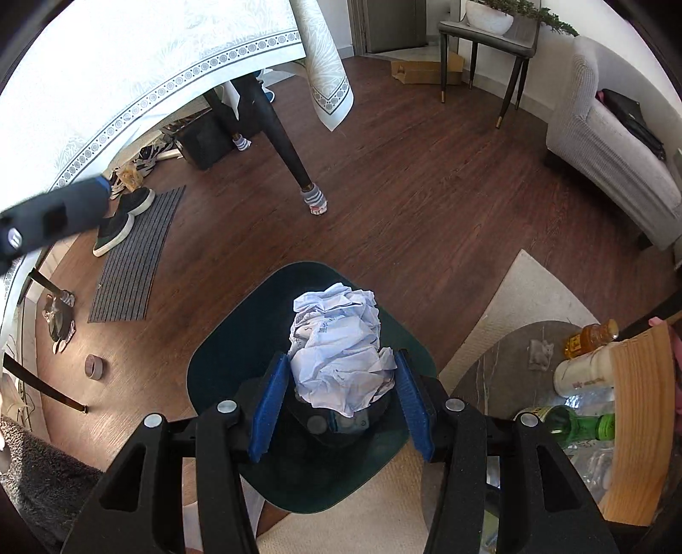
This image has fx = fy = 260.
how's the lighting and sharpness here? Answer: Lighting is bright enough to see the room clearly, and most of the scene is reasonably sharp.
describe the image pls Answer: A gripper with blue finger pads holds a crumpled white wad over a dark bin in a room with a cloth-covered table, shoes on a mat, a grey armchair and a side table of bottles.
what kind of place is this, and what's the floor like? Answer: Home interior, dark reddish-brown wood-look floor
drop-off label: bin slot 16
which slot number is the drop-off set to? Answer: slot 16
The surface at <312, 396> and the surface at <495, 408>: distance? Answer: approx. 351 millimetres
